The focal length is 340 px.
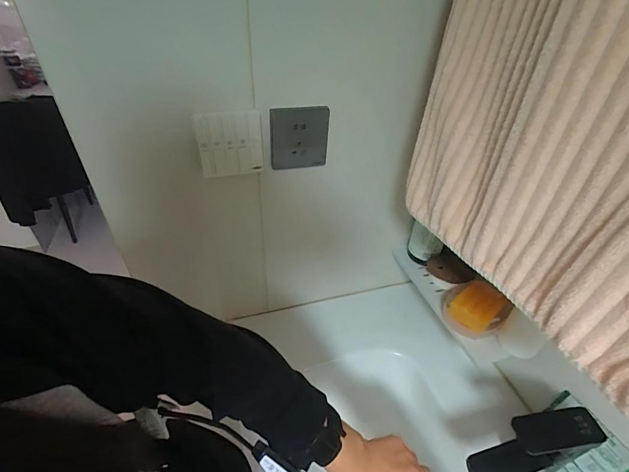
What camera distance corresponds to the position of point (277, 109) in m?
0.460

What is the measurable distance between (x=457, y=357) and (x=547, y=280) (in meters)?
0.396

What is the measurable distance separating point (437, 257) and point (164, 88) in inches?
21.11

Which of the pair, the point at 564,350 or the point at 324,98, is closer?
the point at 564,350

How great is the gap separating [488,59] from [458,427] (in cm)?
56.6

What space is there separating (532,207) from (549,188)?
2.2 cm

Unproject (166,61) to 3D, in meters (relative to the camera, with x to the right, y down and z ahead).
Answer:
(-0.118, -0.139, 0.270)

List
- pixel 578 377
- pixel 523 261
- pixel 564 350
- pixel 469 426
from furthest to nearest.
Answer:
pixel 469 426 → pixel 578 377 → pixel 523 261 → pixel 564 350

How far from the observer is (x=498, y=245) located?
1.138ft

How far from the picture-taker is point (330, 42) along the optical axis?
376 millimetres

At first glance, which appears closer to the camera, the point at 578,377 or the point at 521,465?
the point at 521,465

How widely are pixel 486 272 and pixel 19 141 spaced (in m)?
1.702

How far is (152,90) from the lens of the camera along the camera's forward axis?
1.108 feet

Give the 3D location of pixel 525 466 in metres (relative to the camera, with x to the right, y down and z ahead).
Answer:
(0.262, 0.287, 0.420)

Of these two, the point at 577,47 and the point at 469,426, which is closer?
the point at 577,47

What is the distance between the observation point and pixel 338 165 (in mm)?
541

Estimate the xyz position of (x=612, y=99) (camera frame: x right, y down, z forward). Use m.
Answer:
(0.216, -0.099, 0.245)

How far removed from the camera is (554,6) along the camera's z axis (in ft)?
0.865

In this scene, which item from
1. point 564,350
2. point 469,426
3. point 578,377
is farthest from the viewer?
point 469,426

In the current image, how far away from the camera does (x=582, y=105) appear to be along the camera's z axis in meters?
0.260

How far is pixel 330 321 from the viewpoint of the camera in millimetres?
693

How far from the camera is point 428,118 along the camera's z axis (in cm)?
41.9

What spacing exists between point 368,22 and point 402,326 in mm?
537
